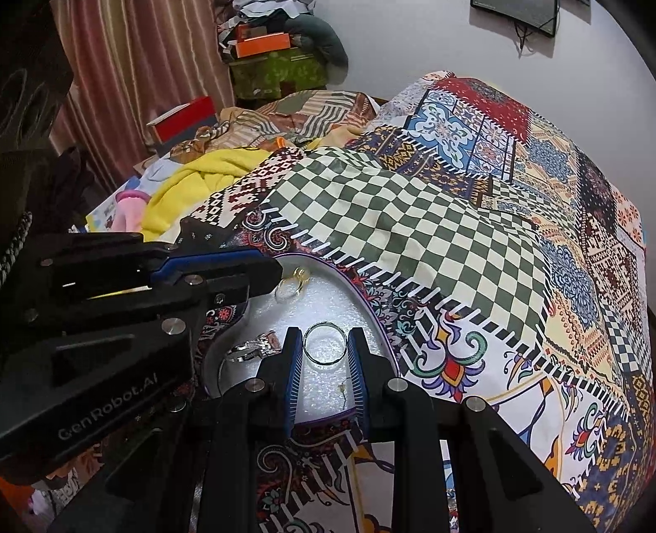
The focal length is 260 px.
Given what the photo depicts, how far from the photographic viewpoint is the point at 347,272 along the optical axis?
181 mm

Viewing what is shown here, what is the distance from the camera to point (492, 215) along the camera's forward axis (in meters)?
0.245

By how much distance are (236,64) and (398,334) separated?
1.625 meters

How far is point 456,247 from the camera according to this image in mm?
168

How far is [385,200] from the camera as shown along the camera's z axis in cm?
20.1

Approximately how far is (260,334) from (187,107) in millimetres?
1064

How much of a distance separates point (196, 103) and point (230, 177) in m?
0.789

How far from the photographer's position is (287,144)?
324 mm

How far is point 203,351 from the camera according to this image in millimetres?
117

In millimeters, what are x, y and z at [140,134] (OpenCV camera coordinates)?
(-1102, -798, 1075)

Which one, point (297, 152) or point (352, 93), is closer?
point (297, 152)

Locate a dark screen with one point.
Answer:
[513, 12]

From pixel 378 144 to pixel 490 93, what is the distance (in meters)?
0.385

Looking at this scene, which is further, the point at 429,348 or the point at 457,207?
the point at 457,207

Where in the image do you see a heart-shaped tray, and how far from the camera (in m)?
[357, 310], 0.140 m

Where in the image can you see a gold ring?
(293, 283)

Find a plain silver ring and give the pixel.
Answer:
(324, 350)

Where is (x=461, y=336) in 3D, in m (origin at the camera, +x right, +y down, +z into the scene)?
(0.079, 0.041, 0.133)

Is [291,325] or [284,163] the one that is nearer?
[291,325]

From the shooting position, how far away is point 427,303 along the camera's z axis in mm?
152

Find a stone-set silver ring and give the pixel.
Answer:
[254, 348]

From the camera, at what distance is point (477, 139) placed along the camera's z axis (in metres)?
0.389

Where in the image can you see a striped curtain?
[133, 81]
